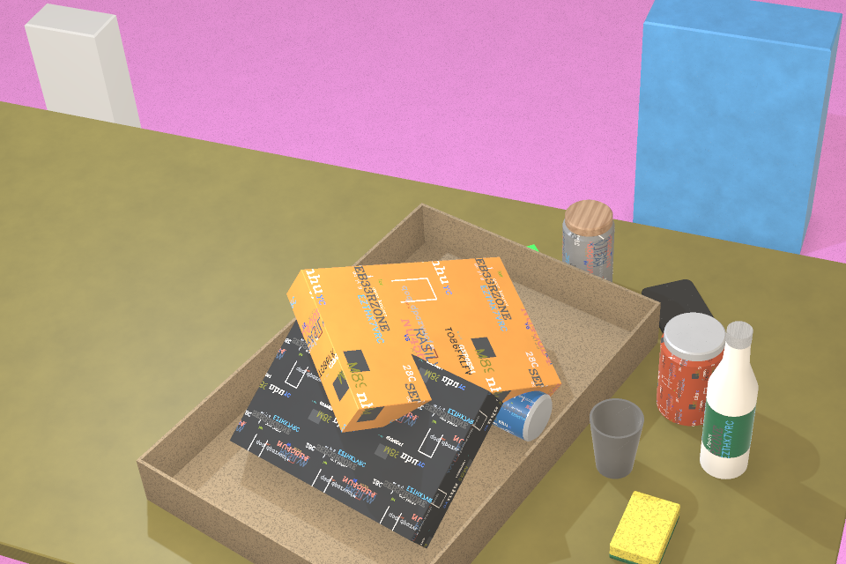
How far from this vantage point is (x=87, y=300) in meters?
2.165

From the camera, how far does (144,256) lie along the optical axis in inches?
87.86

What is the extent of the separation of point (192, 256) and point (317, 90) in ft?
6.072

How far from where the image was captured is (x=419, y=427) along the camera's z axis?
1786 millimetres

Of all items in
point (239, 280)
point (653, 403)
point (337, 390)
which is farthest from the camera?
point (239, 280)

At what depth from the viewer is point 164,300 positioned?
215.5 centimetres

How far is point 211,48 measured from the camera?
13.772ft

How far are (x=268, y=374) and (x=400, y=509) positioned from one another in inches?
10.39

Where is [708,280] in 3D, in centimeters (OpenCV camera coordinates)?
(41.2, -0.2, 212.4)

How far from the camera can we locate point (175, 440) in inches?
73.68

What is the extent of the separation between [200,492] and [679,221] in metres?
1.866

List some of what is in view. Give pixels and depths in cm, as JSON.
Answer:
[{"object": "sponge", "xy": [644, 530], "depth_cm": 176.4}]

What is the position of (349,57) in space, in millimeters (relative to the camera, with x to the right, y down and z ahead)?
(-206, -628, 4122)

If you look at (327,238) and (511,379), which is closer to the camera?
(511,379)

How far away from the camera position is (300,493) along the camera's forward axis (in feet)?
6.117

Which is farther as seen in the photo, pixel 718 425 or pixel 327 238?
pixel 327 238

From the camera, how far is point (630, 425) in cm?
185.2

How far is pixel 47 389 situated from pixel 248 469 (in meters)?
0.335
